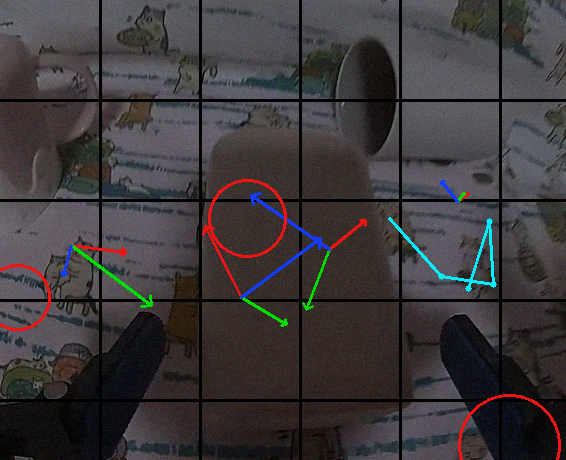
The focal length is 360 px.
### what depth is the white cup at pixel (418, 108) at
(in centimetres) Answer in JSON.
{"value_cm": 18.0}

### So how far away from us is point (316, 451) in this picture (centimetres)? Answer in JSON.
{"value_cm": 12.6}

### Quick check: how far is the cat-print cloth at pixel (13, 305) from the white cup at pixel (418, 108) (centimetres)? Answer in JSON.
{"value_cm": 24.0}

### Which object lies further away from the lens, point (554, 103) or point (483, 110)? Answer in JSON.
{"value": "point (554, 103)"}

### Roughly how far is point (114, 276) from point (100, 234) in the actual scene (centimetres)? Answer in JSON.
{"value_cm": 2.8}

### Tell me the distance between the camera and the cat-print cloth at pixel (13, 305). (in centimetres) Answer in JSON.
{"value_cm": 13.9}

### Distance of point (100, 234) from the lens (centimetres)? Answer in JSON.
{"value_cm": 17.2}

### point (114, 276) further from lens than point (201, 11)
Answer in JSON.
{"value": false}

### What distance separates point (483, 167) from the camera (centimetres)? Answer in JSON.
{"value_cm": 25.0}

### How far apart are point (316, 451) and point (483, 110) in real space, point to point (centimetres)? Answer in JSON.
{"value_cm": 21.7}

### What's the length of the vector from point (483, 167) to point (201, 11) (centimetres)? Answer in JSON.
{"value_cm": 24.1}

